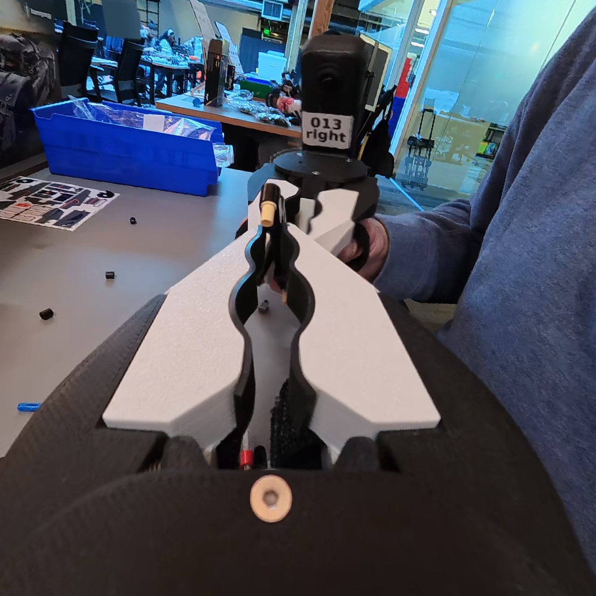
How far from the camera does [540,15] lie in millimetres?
2937

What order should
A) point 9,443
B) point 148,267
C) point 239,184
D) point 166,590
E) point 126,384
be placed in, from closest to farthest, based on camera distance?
point 166,590
point 126,384
point 9,443
point 148,267
point 239,184

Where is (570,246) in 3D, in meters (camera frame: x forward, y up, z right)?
(0.221, 0.035, 0.168)

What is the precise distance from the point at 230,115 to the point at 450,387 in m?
1.86

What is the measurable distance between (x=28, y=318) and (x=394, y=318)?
32.1 centimetres

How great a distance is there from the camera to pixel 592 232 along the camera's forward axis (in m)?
0.21

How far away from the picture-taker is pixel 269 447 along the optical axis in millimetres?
244

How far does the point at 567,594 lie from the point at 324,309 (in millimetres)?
60

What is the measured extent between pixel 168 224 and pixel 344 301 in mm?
446

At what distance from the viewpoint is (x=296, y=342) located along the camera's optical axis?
3.21 inches

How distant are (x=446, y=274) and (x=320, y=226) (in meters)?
0.24

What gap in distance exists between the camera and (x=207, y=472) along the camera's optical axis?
55mm

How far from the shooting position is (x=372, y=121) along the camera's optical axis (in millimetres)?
1915

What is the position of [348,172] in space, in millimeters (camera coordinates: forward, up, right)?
(245, 94, 36)

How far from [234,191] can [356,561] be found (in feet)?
2.18

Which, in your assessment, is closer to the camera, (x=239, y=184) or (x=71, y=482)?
(x=71, y=482)

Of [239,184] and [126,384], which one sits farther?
[239,184]

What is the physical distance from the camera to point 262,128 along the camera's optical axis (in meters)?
1.62

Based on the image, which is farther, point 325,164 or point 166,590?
point 325,164

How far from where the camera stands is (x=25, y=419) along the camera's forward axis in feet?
0.71

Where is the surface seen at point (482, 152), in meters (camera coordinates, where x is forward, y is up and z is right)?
(4.102, 1.790, 2.207)

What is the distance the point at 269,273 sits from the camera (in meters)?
0.17

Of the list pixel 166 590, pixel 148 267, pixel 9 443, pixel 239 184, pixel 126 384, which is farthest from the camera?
pixel 239 184
